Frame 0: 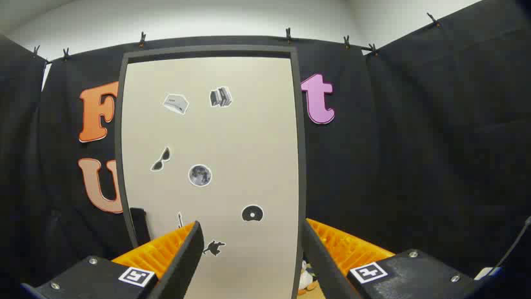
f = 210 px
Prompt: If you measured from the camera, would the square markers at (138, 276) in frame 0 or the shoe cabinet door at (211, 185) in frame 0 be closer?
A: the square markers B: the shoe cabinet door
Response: A: the square markers

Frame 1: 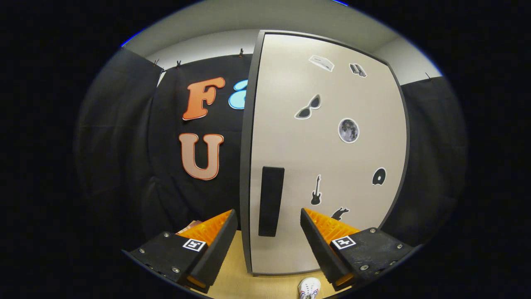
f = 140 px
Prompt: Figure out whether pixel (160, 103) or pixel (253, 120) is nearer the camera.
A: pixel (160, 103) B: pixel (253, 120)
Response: B: pixel (253, 120)

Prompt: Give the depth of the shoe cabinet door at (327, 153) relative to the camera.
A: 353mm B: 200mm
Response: B: 200mm

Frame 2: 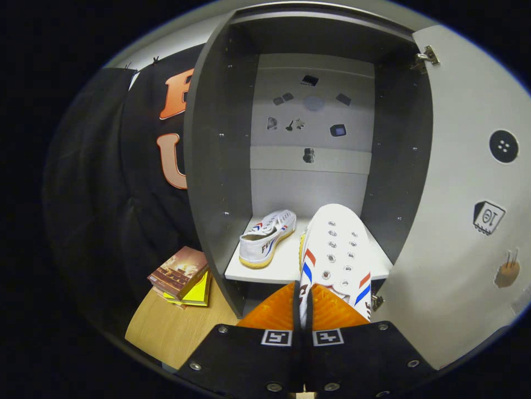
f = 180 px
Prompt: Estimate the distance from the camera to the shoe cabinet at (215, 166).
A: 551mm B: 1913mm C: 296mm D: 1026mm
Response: C: 296mm

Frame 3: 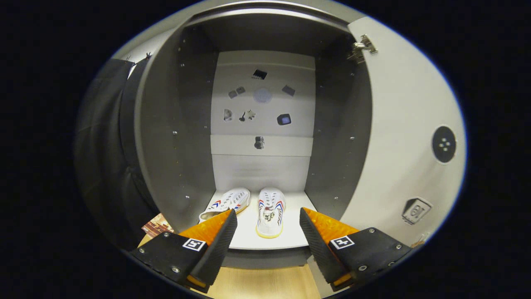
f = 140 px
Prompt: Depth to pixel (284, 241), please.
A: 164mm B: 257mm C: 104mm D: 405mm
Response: B: 257mm

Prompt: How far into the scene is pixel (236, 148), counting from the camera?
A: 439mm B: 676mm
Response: A: 439mm

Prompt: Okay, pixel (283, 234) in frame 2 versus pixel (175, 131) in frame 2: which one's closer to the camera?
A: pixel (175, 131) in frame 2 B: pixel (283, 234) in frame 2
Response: B: pixel (283, 234) in frame 2

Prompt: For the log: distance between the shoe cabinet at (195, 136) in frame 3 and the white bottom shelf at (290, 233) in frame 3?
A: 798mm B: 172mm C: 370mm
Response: C: 370mm

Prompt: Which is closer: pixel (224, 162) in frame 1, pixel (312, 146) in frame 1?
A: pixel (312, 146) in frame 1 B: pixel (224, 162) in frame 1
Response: A: pixel (312, 146) in frame 1

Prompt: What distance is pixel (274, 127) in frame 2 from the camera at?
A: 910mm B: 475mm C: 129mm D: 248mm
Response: B: 475mm

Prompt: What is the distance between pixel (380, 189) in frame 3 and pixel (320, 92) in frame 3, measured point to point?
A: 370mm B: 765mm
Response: A: 370mm

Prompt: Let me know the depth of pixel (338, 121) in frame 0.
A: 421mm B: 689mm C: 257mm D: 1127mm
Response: D: 1127mm

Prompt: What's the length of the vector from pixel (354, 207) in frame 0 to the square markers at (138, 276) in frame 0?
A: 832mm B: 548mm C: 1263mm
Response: C: 1263mm

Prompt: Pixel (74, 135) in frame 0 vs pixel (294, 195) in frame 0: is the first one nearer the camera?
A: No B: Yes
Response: A: No

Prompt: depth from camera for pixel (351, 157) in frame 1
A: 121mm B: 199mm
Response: B: 199mm

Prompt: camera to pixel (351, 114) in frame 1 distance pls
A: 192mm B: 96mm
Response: A: 192mm

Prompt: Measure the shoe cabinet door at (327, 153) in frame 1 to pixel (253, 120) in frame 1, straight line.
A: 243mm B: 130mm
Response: B: 130mm

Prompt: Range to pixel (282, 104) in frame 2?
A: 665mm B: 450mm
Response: B: 450mm

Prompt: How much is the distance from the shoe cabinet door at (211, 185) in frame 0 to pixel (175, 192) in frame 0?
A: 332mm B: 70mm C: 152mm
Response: B: 70mm

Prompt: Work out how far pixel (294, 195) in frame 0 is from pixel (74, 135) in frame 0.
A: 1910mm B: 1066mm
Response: B: 1066mm

